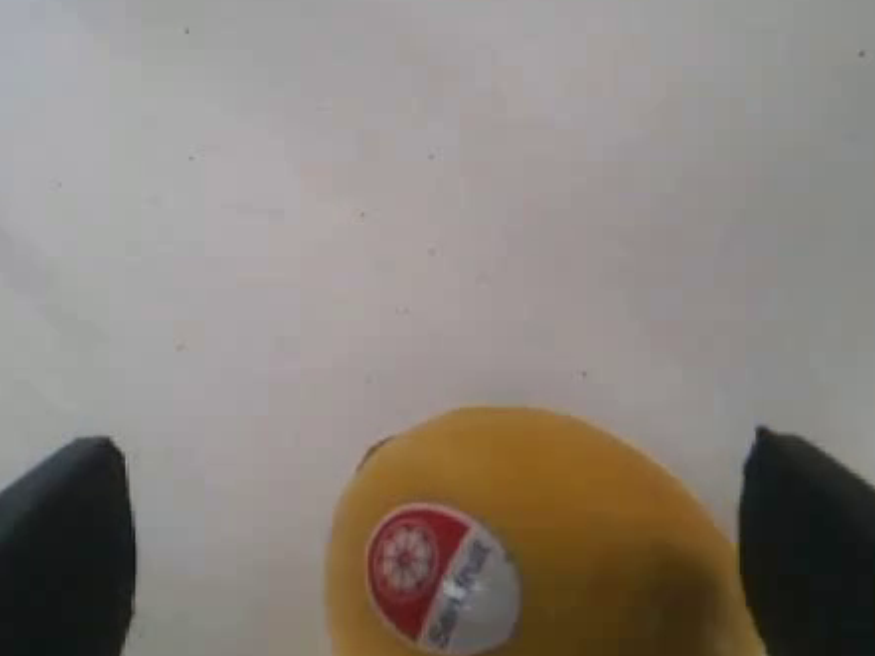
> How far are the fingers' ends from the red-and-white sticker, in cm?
1.1 centimeters
